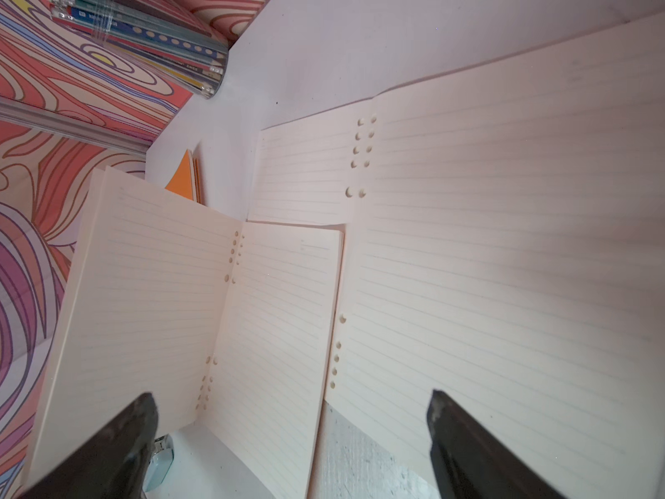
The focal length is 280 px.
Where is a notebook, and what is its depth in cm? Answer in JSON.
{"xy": [197, 309], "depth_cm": 30.5}
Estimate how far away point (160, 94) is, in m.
0.575
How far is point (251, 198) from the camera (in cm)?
32.0
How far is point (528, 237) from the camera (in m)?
0.129
